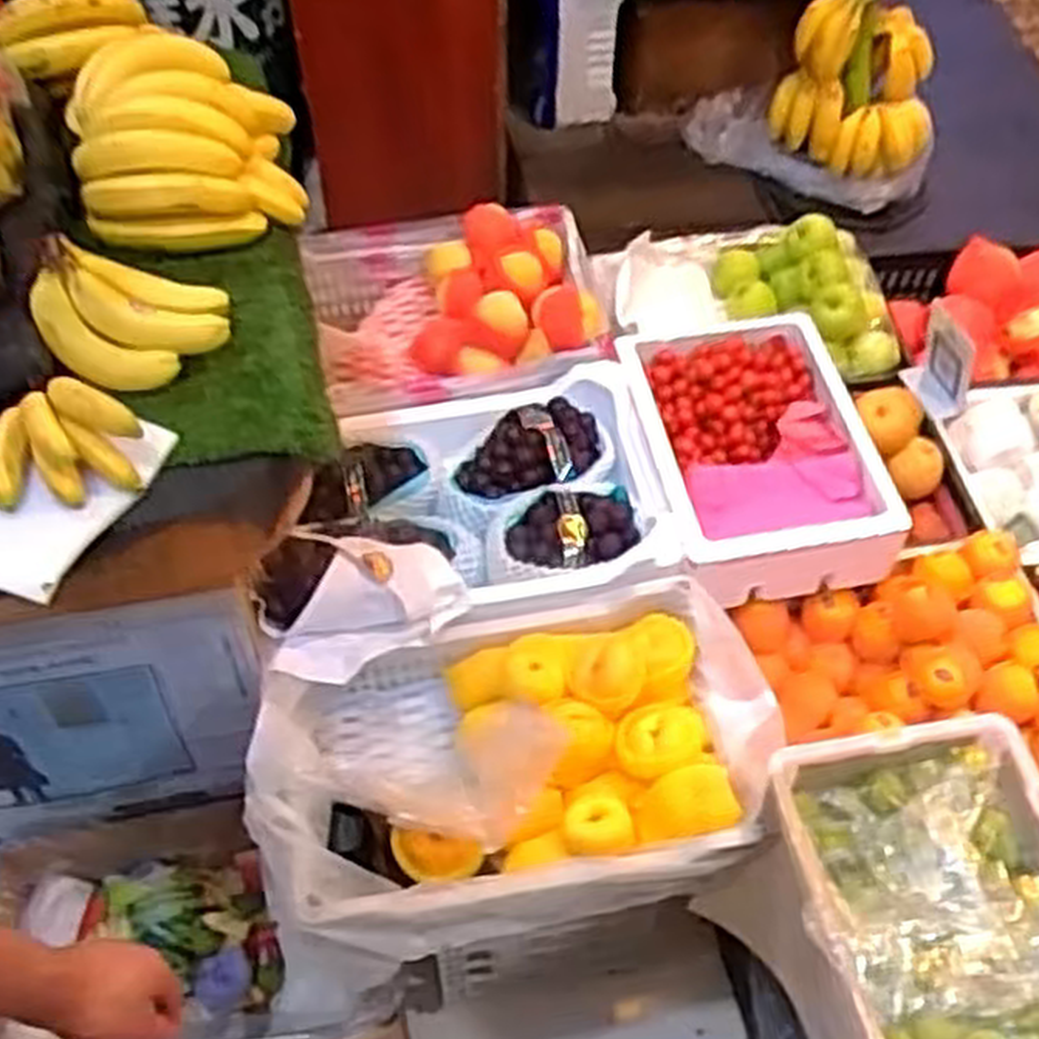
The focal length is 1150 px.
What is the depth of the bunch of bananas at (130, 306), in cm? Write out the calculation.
Opposite edges: (34, 279), (227, 344)
Real size ≈ 18.1 cm
Size in the image = √((227 − 34)² + (344 − 279)²) = 204 px
Depth = focal length × real size / size in the image = 1150 × 18.1 / 204 = 102.0 cm
